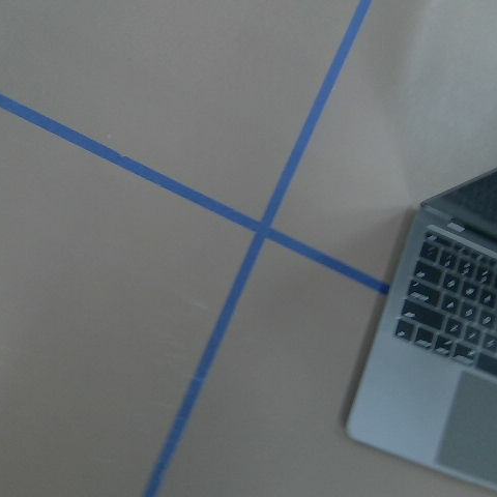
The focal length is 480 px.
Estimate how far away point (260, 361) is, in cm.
40.6
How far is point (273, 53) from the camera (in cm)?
43.1
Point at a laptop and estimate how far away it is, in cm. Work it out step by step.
Location: (456, 396)
Endpoints: (451, 189), (451, 474)
Apparent size = 474 - 189 = 285 px
Real size ≈ 24.7 cm
Distance from the camera = focal length * real size / apparent size = 480 * 24.7 / 285 = 41.6 cm
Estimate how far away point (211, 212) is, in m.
0.411
